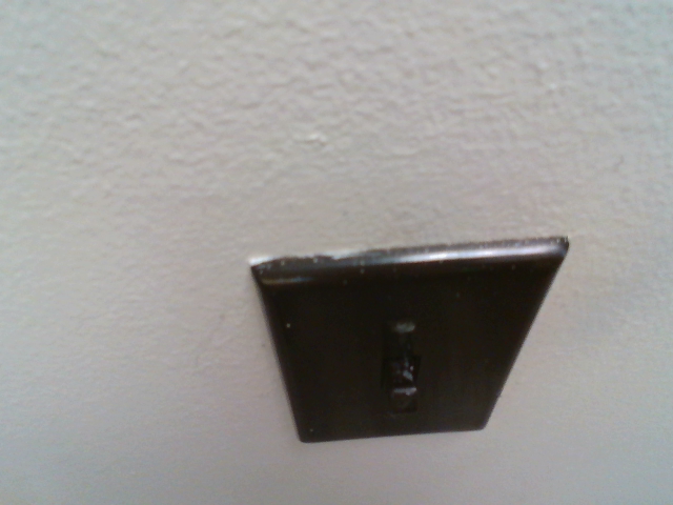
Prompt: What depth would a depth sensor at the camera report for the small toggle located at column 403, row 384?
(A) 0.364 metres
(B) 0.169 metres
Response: (B) 0.169 metres

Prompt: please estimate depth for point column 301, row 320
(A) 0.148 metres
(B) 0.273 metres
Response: (A) 0.148 metres

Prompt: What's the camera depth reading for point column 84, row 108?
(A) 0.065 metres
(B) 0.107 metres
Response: (B) 0.107 metres

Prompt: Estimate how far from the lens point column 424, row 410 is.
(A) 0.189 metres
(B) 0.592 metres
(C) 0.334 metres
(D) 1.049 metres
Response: (A) 0.189 metres

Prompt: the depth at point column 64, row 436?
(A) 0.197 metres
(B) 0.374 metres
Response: (A) 0.197 metres

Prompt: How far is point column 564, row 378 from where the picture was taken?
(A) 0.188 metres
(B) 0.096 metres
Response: (A) 0.188 metres

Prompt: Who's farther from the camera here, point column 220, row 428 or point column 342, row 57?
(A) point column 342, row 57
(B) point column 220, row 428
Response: (B) point column 220, row 428

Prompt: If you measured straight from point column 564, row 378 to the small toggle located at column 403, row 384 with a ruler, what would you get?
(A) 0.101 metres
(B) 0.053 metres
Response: (B) 0.053 metres

